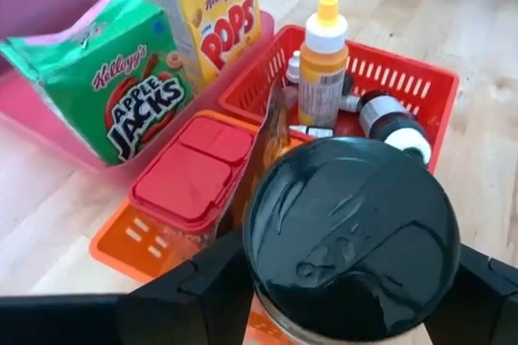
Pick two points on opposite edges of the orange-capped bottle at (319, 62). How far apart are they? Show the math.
Actual size: about 3.4 cm
Edges: (299, 62), (347, 64)
Size in the image = sqrt((347 - 299)^2 + (64 - 62)^2) = 48 px
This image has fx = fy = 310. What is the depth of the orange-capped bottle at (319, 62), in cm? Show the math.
Depth = focal length * actual size / size in the image = 310 * 3.4 / 48 = 22.0 cm
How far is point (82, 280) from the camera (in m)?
0.20
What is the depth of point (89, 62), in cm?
14.7
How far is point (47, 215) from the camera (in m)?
0.23
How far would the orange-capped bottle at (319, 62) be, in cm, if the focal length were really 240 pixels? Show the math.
Depth = focal length * actual size / size in the image = 240 * 3.4 / 48 = 17.0 cm
